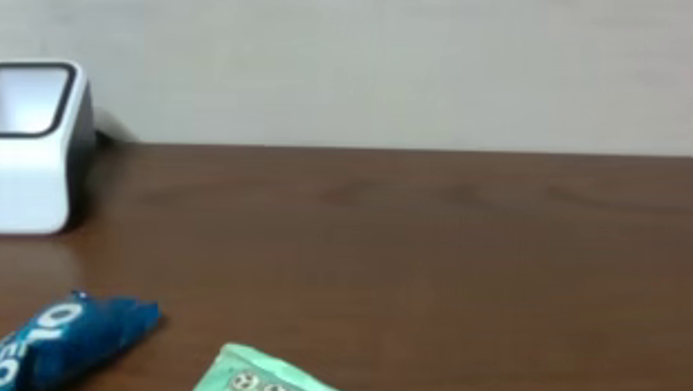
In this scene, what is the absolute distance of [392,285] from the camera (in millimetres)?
439

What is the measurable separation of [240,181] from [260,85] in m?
0.09

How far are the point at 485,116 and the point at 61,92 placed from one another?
33.2cm

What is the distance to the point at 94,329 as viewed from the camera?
0.34m

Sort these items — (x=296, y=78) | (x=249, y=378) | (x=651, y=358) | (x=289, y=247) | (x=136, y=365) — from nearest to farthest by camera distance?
(x=249, y=378), (x=136, y=365), (x=651, y=358), (x=289, y=247), (x=296, y=78)

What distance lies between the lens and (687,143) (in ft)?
2.04

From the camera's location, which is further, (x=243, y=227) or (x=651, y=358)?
(x=243, y=227)

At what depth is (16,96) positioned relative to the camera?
1.609 ft

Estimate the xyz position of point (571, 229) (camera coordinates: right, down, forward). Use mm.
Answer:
(150, 25, 509)

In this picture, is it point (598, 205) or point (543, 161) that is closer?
point (598, 205)

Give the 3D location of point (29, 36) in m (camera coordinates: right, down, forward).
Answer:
(-0.260, -0.131, 0.575)

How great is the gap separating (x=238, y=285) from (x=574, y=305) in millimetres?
196

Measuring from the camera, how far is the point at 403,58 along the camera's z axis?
0.59 meters

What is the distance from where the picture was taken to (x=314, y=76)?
1.945ft

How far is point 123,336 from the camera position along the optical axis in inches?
14.14

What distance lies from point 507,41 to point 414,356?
0.30 metres

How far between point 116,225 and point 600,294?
0.31m

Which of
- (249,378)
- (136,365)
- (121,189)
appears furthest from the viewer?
(121,189)

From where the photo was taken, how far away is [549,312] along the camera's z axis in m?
0.42

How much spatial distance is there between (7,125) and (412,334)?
0.30 m

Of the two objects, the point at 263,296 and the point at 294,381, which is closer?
the point at 294,381

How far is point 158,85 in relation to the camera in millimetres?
595

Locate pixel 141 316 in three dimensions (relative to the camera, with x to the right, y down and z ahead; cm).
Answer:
(-11.0, 6.5, 37.3)
